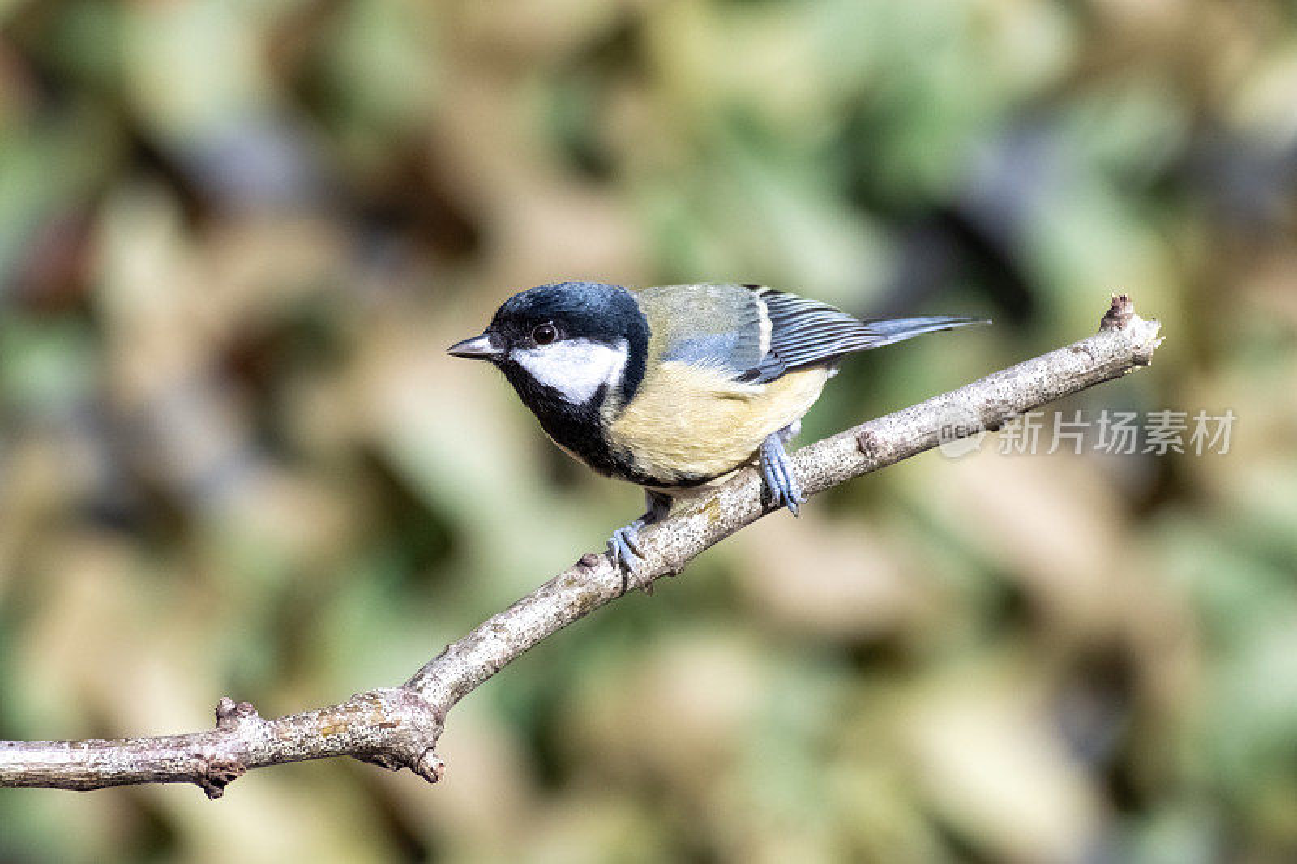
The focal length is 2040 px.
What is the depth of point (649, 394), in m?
0.50
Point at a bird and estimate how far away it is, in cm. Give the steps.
Position in the image: (676, 380)
Endpoints: (453, 355), (988, 321)
Size in the image = √((988 − 453)² + (355 − 321)²) = 536 px
Real size ≈ 13.0 cm
Distance = focal length × real size / size in the image = 2040 × 13.0 / 536 = 49.5 cm
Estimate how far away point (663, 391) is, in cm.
50.1
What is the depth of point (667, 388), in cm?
50.2
